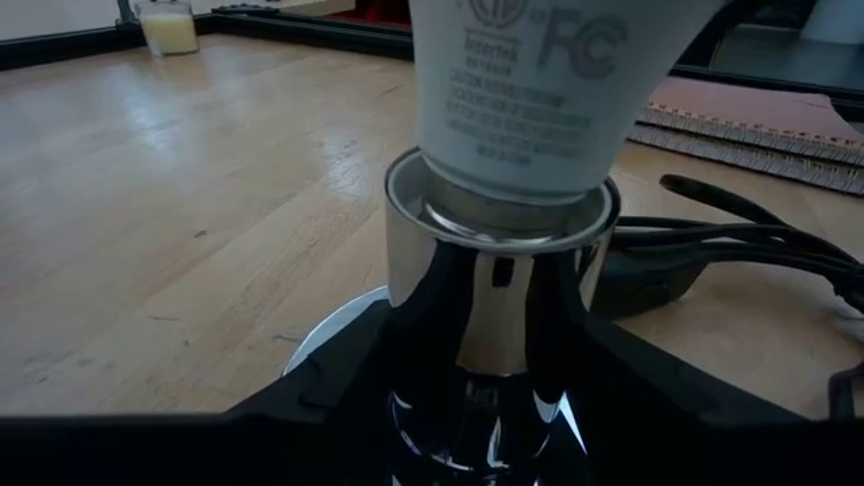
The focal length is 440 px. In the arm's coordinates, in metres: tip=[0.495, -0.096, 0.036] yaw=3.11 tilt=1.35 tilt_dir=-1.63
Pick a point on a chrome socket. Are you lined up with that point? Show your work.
Chrome socket: at (500, 292)
Where the gripper would land if it went straight down: (455, 414)
Error right in the image ≈ -0.003 m
Error up in the image ≈ -0.025 m, ignoring height (the point only appears above the landing spot because of the viewpoint)
Image right, in the arm's axes = (cos(yaw), sin(yaw)) = (cos(3.11), sin(3.11)) = (-1.000, 0.032)
Image up, in the arm's axes = (-sin(yaw), cos(yaw)) = (-0.032, -1.000)
Move = error right × image right + error up × image up = -0.003 × (-1.000, 0.032) + (-0.025) × (-0.032, -1.000) = (0.004, 0.025) m
Goal = tip + move = (0.495, -0.096) + (0.004, 0.025) = (0.499, -0.071) m
Distance to move = √(0.004² + 0.025²) = 0.025 m
Lined up (within 0.02 m)? 0.025 ≥ 0.02, so no
